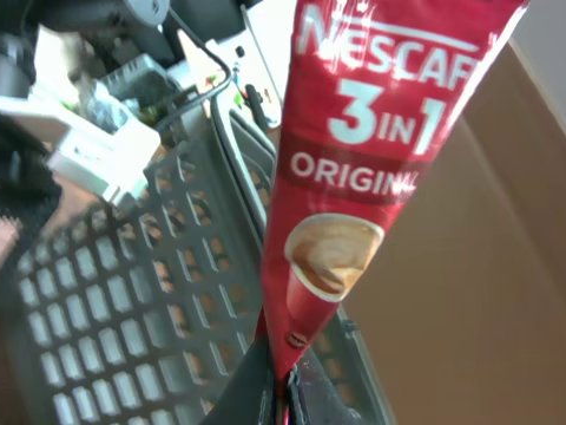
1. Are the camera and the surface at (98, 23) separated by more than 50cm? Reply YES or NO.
NO
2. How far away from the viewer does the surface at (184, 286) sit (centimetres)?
28.3cm.
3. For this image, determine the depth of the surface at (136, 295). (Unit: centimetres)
Approximately 29.6cm.
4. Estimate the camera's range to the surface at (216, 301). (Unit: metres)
That's 0.274m.
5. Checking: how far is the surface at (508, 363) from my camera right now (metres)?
Roughly 0.641m from the viewpoint.
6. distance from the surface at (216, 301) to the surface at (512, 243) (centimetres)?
Somewhere around 62.0cm.
